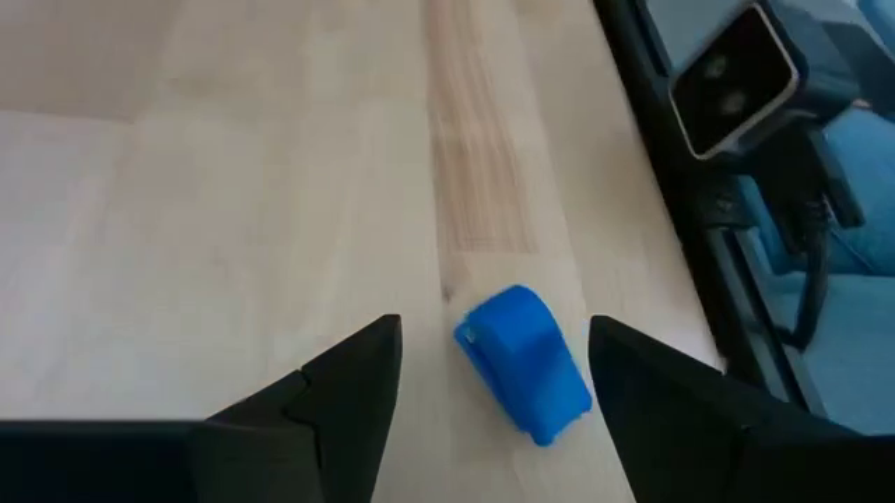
**Determine the length of the stapler @ 522,366. Tell me briefly.**
around 40 millimetres

**Grasp planning: width of the stapler @ 522,366? Answer in a sentence.**
It measures about 25 millimetres.

**please estimate depth for the stapler @ 522,366
Answer in a sentence.**
It's about 119 millimetres away.

